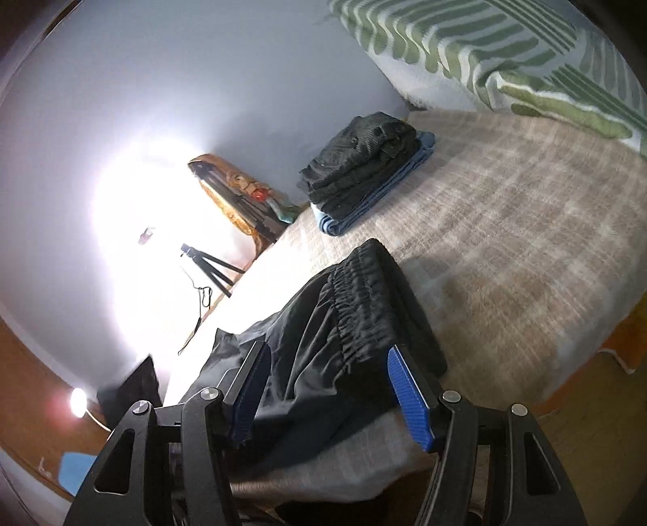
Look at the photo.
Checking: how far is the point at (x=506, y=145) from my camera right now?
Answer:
22.1 cm
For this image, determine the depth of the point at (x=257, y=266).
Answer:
64.3 cm
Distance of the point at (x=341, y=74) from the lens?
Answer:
48.8 cm
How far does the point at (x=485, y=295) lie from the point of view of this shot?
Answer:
15.9 cm
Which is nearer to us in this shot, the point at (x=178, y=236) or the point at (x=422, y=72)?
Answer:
the point at (x=422, y=72)
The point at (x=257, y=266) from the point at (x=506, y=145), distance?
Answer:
60.4 cm
